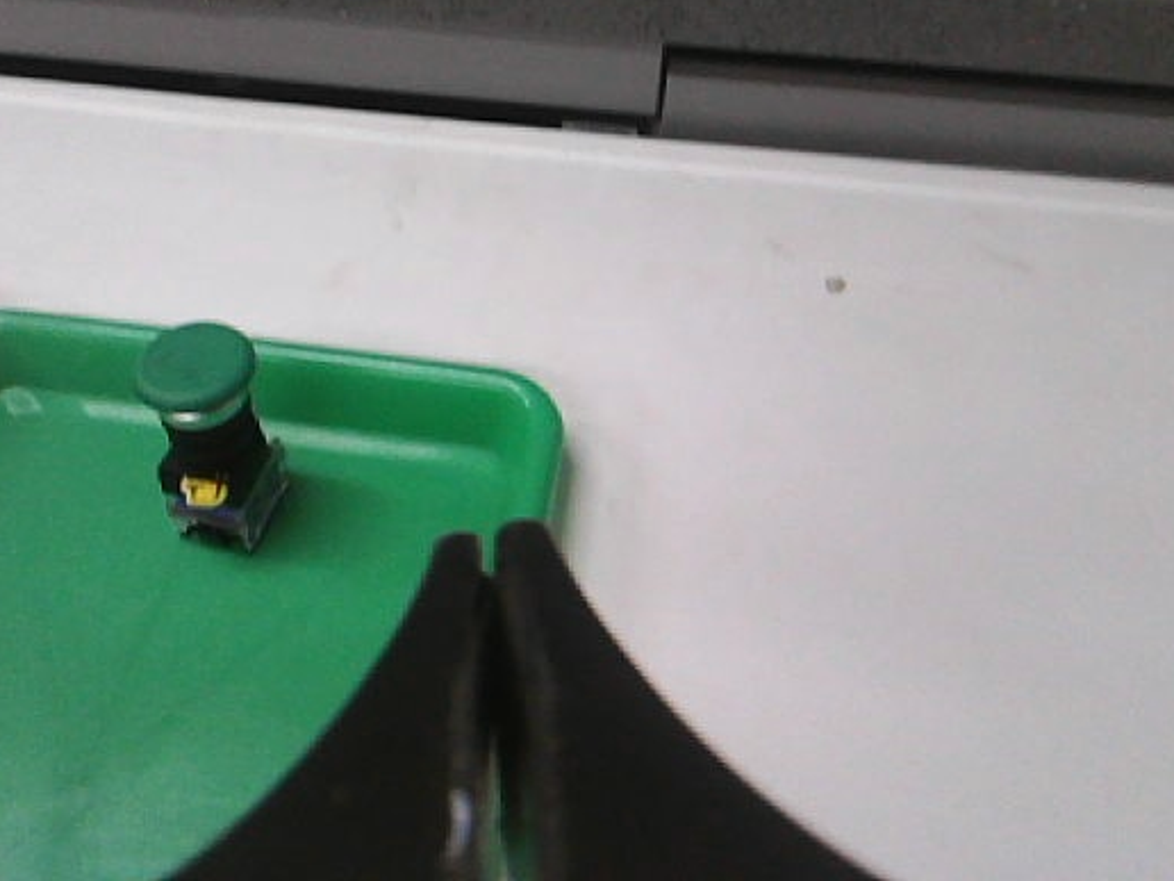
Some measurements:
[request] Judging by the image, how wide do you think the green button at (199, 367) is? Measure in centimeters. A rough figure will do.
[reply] About 4 centimeters across.
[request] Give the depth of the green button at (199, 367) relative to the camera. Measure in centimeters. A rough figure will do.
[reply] Somewhere near 35 centimeters.
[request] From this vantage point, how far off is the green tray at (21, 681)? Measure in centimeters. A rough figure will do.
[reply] That's 36 centimeters.
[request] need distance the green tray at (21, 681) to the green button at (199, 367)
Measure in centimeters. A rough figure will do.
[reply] Roughly 12 centimeters.
